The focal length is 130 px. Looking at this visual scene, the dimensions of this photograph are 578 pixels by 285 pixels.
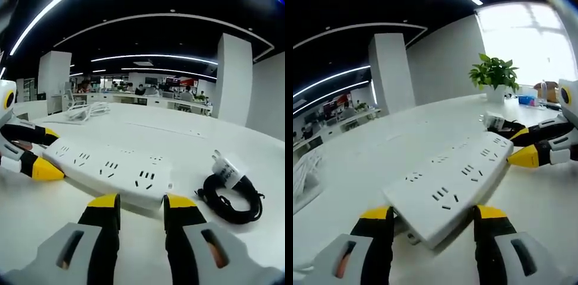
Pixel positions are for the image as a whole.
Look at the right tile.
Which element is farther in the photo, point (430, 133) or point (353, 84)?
point (353, 84)

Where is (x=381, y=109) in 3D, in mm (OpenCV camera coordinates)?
(-1255, -798, 2654)

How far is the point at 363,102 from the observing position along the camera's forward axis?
13.787 feet

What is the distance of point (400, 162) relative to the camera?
22.8cm

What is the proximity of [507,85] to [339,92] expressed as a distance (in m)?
5.27

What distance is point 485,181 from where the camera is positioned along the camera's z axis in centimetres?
11.3

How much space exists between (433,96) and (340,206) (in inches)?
128.03

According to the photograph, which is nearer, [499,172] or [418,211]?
[418,211]

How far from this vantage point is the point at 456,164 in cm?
13.5

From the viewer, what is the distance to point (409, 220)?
0.08m

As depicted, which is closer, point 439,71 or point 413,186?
point 413,186

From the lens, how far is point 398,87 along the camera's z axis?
2.43 metres

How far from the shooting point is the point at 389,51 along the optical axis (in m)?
2.03

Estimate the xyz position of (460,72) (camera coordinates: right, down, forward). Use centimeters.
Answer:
(51.9, -145.1, 227.7)

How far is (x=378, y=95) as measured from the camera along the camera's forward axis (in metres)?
2.53

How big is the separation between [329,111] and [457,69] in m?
4.47

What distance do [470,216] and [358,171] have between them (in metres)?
0.22
